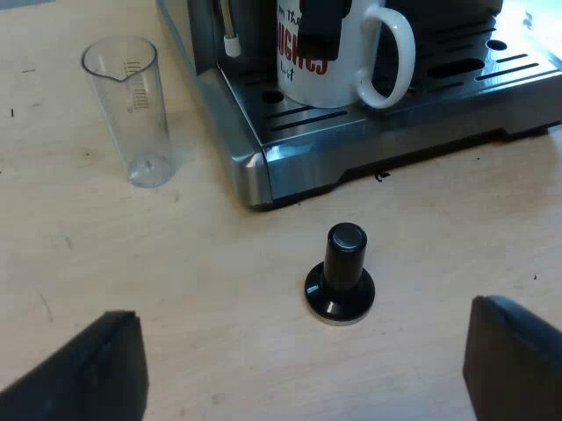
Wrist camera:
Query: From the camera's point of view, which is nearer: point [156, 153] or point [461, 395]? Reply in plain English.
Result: Between point [156, 153] and point [461, 395], the lens is nearest to point [461, 395].
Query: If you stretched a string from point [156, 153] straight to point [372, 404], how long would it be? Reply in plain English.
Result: The 3D distance between point [156, 153] and point [372, 404] comes to 25.0cm.
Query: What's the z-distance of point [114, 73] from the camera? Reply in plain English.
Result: Point [114, 73] sits 40.1cm from the camera.
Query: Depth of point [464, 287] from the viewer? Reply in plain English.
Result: Seen from the camera, point [464, 287] lies at a depth of 38.8cm.
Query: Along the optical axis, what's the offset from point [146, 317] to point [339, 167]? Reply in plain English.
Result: The additional distance from the camera to point [339, 167], beyond point [146, 317], is 5.5cm.
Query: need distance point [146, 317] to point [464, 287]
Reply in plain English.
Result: Going straight from point [146, 317] to point [464, 287] covers 22.7cm.
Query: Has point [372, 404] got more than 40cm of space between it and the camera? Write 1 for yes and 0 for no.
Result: 0
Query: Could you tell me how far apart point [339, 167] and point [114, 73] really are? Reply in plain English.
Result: The segment joining point [339, 167] and point [114, 73] has a length of 18.4cm.
